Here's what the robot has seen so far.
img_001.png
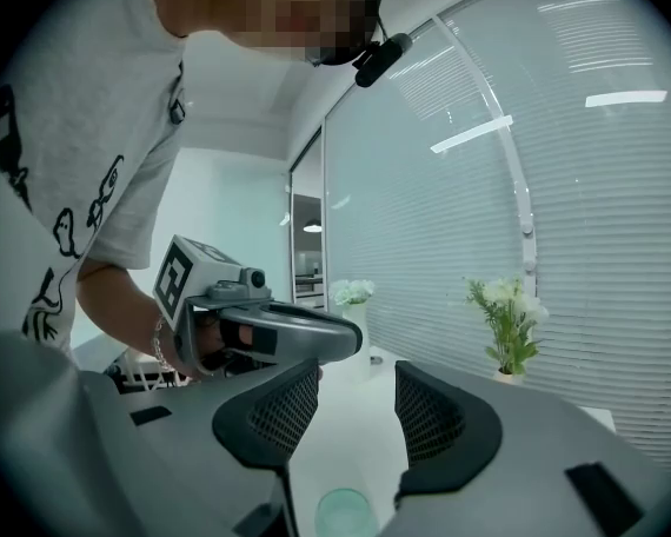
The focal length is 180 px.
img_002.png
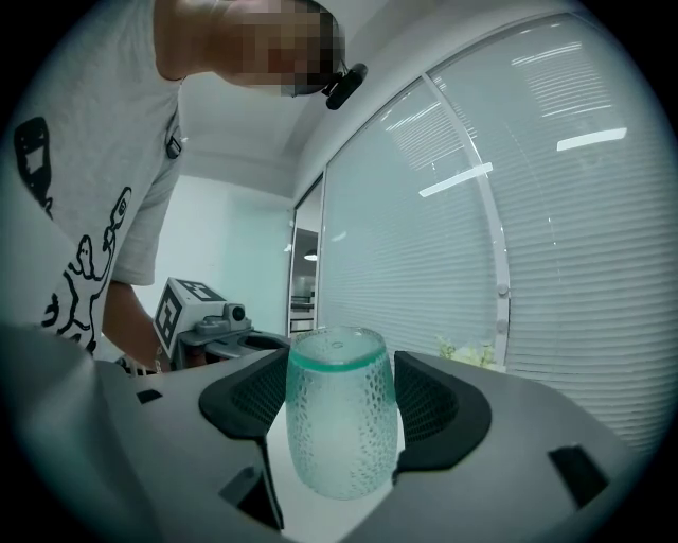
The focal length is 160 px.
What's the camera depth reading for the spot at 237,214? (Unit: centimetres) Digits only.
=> 183.7
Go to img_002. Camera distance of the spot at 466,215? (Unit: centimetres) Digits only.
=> 43.9
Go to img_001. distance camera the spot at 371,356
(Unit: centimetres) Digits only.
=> 61.9
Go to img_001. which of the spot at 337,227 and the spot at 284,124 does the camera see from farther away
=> spot at 284,124
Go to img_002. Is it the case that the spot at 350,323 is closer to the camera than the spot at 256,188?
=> Yes.
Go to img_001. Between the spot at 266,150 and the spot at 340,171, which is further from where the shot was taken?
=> spot at 266,150
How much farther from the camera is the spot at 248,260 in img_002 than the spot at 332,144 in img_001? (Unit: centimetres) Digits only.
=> 68.2
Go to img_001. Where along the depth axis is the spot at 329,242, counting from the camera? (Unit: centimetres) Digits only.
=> 123.9
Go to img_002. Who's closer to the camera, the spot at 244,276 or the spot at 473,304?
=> spot at 473,304
